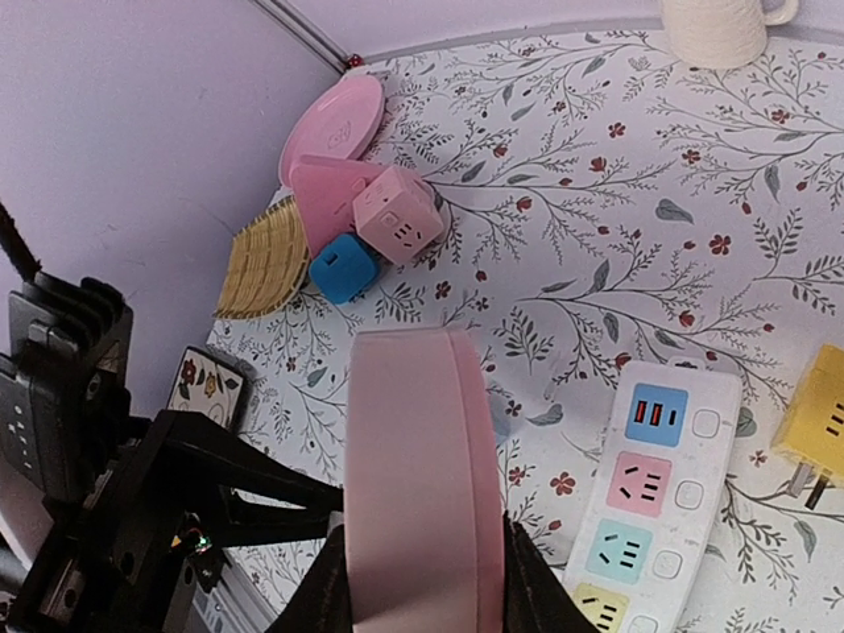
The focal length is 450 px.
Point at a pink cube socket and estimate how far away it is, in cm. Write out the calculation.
Position in the image: (397, 216)
Opposite edges: (368, 186), (426, 244)
Span in pixels = sqrt((426 - 368)^2 + (244 - 186)^2) = 82 px
Real span ≈ 7.7 cm
Distance = focal length * real span / span in pixels = 450 * 7.7 / 82 = 42.3 cm
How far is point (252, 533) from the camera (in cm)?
16.5
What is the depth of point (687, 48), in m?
0.30
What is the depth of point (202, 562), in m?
0.46
